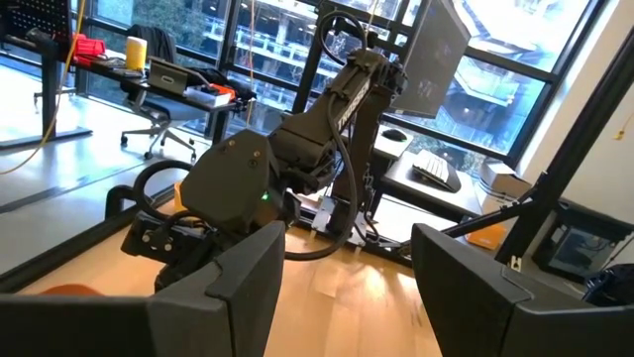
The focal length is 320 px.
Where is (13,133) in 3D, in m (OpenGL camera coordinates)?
(-2.347, 0.368, -2.426)

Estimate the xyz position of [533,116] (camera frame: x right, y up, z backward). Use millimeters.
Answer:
(2027, 617, -3012)

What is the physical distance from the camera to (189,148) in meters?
3.10

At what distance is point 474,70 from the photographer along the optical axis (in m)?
3.05

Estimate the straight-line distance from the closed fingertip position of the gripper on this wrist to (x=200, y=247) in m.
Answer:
0.22

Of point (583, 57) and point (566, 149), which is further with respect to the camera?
point (583, 57)

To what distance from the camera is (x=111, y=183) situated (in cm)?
225.6

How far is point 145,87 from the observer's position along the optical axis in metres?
1.90

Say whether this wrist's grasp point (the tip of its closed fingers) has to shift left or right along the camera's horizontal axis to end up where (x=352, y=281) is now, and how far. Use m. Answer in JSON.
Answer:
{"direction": "right", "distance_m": 0.051}

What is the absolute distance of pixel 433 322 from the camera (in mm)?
89

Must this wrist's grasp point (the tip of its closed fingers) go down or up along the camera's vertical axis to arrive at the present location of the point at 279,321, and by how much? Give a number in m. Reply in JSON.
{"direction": "down", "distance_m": 0.185}

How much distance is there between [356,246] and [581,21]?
132.05 inches

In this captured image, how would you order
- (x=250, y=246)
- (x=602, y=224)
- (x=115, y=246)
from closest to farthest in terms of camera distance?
(x=250, y=246), (x=115, y=246), (x=602, y=224)

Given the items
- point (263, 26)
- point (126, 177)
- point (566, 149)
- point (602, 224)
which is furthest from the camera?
point (263, 26)

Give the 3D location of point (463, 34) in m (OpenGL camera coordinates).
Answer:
(0.521, 0.536, -1.157)

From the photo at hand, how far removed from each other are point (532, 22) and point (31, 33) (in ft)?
12.29

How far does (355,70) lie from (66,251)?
0.47 meters

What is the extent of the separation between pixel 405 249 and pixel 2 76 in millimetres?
4603

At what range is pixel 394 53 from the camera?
111.9 centimetres

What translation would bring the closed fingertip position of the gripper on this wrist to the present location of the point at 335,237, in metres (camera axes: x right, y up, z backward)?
(0.024, -0.105, -0.602)

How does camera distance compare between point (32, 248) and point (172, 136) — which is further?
point (172, 136)

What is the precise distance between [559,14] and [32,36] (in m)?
3.93

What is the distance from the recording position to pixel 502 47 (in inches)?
116.03

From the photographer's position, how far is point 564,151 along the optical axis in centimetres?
59.4

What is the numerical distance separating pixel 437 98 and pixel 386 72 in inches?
32.98

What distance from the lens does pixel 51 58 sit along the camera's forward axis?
6.263 feet

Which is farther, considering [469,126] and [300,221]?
[469,126]
